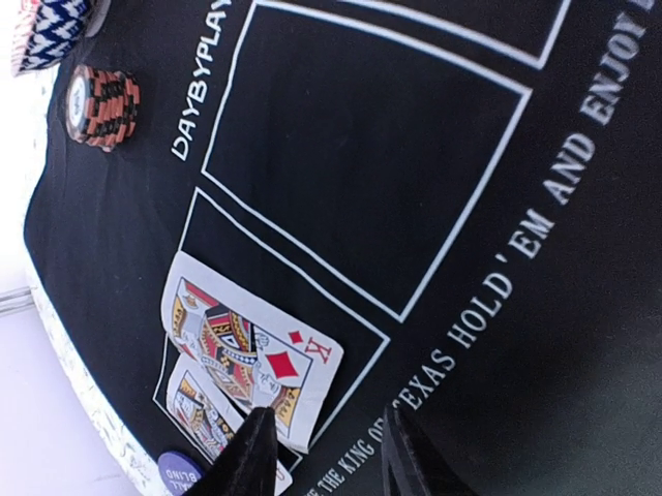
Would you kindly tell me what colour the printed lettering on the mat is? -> White
Tool tip moves 1 centimetre along its heading. Still short of the blue button near 183,477 afterwards? (Y/N) -> Y
Gripper-frame vertical error to the blue button near 183,477? Give it in centimetres. No need to be exact. Say it as you would aloud. -> down thirteen centimetres
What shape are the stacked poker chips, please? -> The poker chips are round, flat discs.
Is the blue button near 183,477 on the gripper's right or left side? -> left
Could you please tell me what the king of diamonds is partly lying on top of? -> Another playing card
